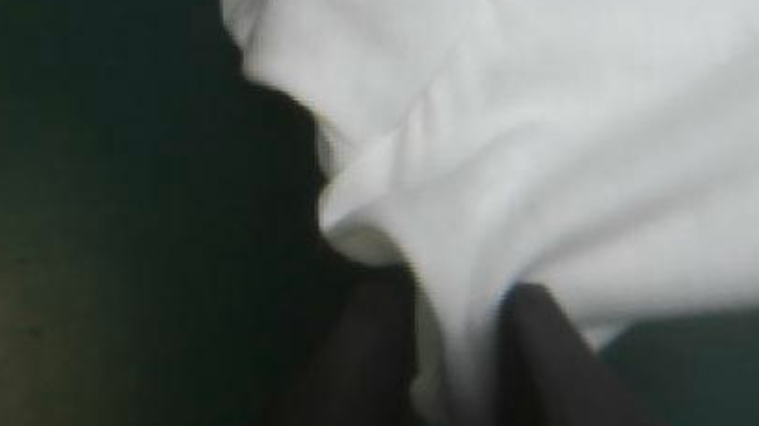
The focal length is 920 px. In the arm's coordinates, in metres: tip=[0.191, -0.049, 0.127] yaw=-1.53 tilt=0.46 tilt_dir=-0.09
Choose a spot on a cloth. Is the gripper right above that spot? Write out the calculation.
Cloth: at (652, 6)
Spot straight below the gripper: (440, 305)
Gap right in the picture ≈ 0.036 m
Gap up in the picture ≈ 0.051 m
Picture right, in the arm's axes = (cos(yaw), sin(yaw)) = (cos(-1.53), sin(-1.53)) = (0.041, -0.999)
Picture up, in the arm's axes = (-sin(yaw), cos(yaw)) = (0.999, 0.041)
Move = gap right × picture right + gap up × picture up = 0.036 × (0.041, -0.999) + 0.051 × (0.999, 0.041) = (0.052, -0.034) m
New position = tip + move = (0.191, -0.049) + (0.052, -0.034) = (0.243, -0.083) m
Length of the move = √(0.052² + (-0.034)²) = 0.062 m
Lined up (within 0.02 m)? 0.062 ≥ 0.02, so no
